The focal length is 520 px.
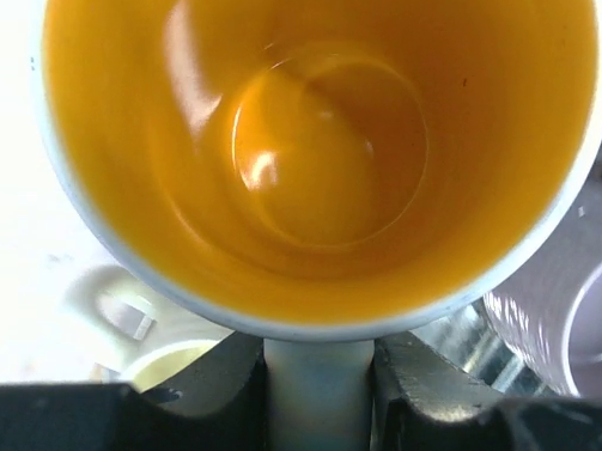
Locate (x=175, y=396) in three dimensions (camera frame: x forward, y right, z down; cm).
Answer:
(7.3, -1.8, 2.4)

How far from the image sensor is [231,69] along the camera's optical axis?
5.30 inches

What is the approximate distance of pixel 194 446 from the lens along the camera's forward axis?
46mm

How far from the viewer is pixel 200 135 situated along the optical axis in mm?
129

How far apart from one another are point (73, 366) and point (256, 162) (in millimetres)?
213

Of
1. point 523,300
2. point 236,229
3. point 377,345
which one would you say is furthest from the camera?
point 523,300

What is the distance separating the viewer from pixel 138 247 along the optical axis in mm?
79

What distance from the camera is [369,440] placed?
0.10 metres

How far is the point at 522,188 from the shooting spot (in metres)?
0.08

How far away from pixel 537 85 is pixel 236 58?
7.7cm

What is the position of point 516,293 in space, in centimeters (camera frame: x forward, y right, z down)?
(22.1, 9.4, 3.0)

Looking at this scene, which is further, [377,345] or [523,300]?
[523,300]

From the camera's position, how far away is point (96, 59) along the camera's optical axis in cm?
9.1

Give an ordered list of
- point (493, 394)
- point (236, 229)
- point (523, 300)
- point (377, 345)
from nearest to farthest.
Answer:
point (493, 394)
point (377, 345)
point (236, 229)
point (523, 300)

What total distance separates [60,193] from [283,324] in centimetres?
23.8

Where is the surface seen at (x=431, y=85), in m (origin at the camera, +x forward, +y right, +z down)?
(0.127, 0.032, -0.035)

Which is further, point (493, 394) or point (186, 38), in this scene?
point (186, 38)

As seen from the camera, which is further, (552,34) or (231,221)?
(231,221)

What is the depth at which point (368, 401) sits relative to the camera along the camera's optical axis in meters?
0.10

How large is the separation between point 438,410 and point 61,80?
2.87 inches

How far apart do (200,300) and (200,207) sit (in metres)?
0.04

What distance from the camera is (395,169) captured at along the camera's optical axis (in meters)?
0.14
